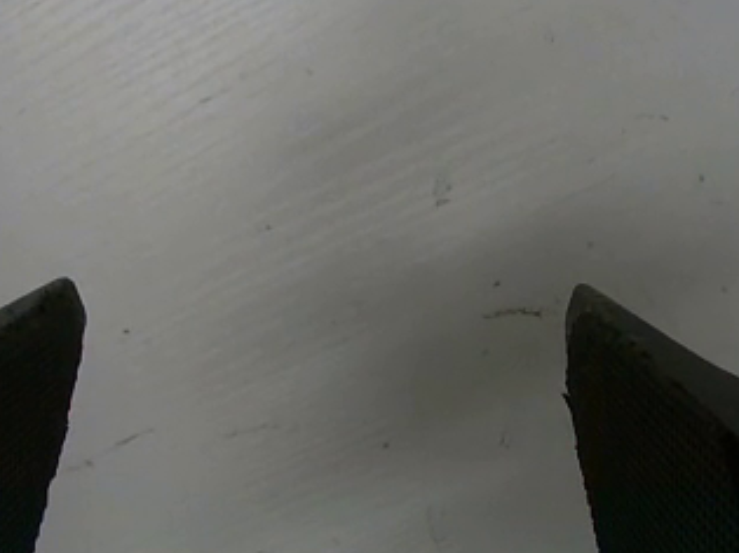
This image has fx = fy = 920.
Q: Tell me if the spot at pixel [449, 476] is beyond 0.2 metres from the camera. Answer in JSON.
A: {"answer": true}
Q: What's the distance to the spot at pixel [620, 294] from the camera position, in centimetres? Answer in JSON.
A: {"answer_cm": 24.9}
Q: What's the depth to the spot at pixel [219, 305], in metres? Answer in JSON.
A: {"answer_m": 0.252}
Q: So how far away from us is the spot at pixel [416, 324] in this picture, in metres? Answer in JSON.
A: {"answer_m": 0.252}
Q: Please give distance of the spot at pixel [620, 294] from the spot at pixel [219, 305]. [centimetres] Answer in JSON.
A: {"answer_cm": 10.9}
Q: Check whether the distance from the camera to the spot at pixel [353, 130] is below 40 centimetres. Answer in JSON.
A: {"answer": true}
